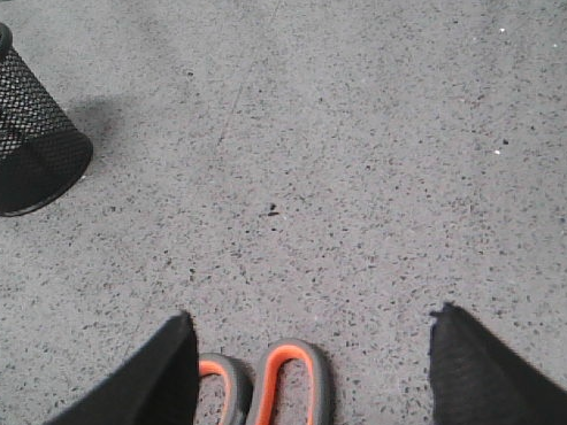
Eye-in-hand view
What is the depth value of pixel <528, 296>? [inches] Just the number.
9.5
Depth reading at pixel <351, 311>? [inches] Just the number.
10.4
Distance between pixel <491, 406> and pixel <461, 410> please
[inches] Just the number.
0.6
